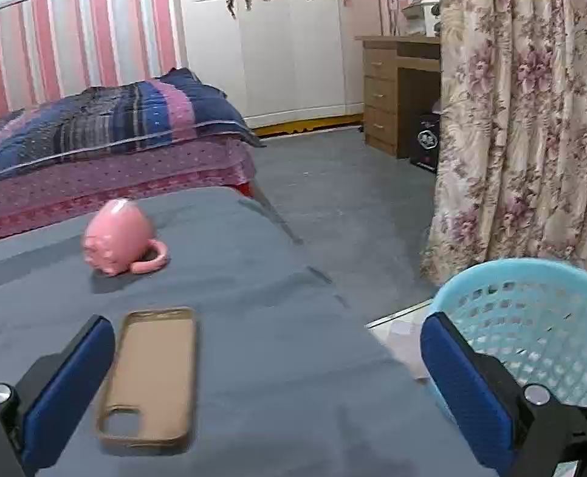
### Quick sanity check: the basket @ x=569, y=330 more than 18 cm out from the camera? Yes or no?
Yes.

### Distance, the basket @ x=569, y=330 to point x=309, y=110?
Roughly 268.2 cm.

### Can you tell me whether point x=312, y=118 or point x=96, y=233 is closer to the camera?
Point x=96, y=233.

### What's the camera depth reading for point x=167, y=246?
Roughly 46.7 cm.

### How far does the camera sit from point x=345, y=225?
Roughly 153.3 cm.

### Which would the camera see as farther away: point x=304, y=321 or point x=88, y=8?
Point x=88, y=8.

